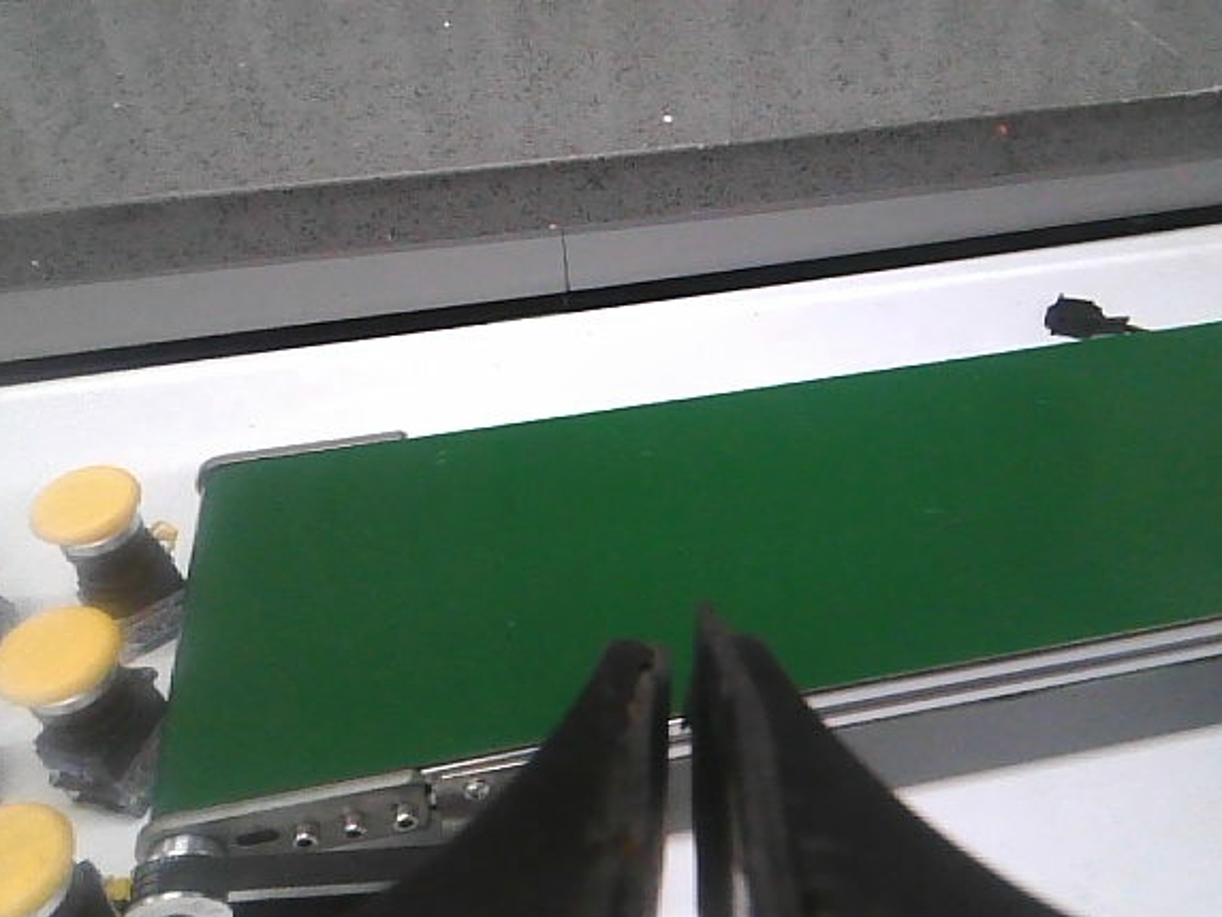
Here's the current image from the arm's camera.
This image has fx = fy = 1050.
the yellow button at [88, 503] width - 3.7 centimeters
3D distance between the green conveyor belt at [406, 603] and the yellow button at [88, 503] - 13.2 centimeters
